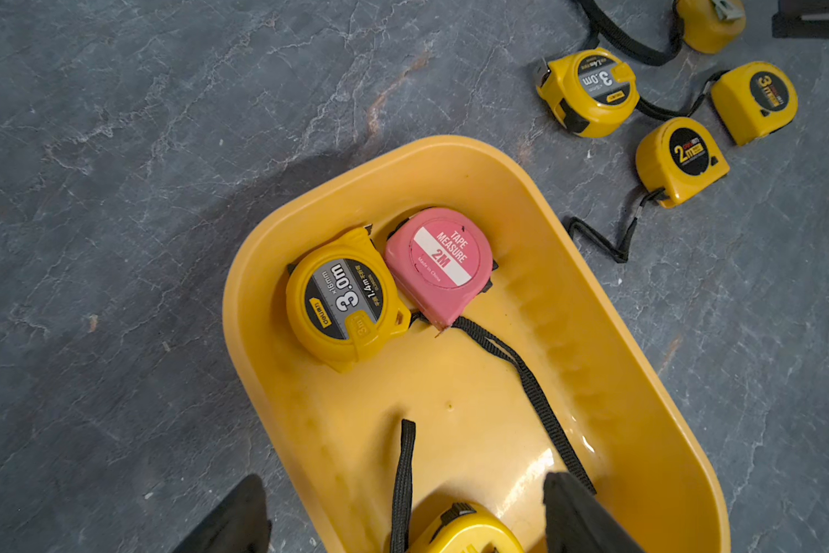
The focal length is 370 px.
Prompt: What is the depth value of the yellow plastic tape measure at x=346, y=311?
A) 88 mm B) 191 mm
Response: B

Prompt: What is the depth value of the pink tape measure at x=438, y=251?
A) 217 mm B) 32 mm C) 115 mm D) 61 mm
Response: A

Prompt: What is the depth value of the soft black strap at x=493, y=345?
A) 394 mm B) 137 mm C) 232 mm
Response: C

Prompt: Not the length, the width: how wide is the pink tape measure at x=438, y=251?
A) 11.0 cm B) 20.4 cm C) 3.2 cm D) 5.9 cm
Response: D

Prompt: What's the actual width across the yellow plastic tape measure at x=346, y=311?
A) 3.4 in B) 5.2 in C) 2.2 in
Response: C

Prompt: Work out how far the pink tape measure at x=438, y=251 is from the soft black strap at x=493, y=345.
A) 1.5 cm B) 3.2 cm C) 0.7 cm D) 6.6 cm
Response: D

